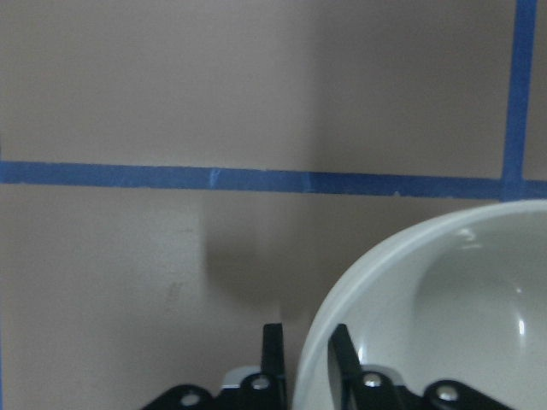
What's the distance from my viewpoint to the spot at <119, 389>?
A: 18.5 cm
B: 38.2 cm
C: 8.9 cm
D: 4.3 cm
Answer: A
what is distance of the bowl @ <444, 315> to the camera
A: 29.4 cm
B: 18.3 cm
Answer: B
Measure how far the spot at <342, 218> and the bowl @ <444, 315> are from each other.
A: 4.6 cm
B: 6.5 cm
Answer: B
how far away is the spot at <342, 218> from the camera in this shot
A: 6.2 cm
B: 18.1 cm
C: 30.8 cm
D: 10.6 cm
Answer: B
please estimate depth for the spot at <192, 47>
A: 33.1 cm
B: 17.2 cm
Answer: B
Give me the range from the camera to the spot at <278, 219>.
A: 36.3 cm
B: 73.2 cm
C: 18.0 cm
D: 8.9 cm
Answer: C
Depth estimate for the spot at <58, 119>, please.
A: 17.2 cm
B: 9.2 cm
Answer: A
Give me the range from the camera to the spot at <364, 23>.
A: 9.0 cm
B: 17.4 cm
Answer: B
